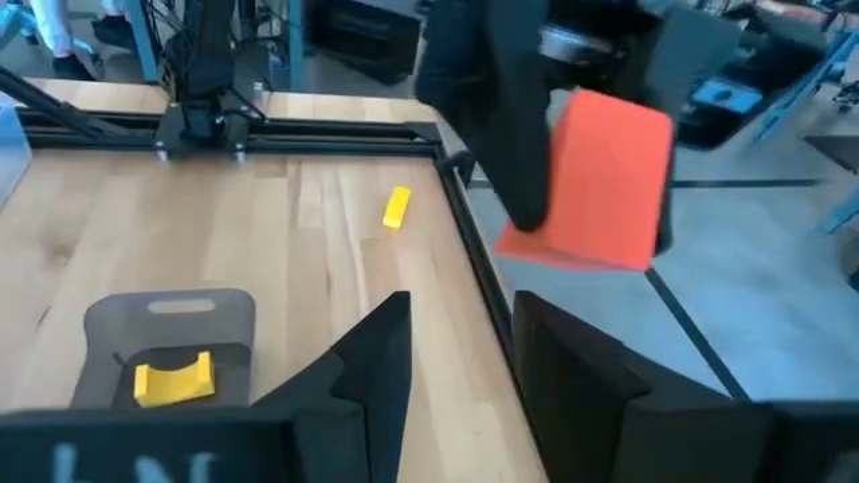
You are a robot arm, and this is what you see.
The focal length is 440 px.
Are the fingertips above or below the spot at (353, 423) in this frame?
Above
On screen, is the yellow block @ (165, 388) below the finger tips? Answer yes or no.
Yes
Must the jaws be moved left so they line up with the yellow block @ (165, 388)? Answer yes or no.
Yes
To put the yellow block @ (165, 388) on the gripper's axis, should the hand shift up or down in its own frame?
Down
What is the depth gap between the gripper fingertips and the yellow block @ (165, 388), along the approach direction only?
Around 23.4 centimeters
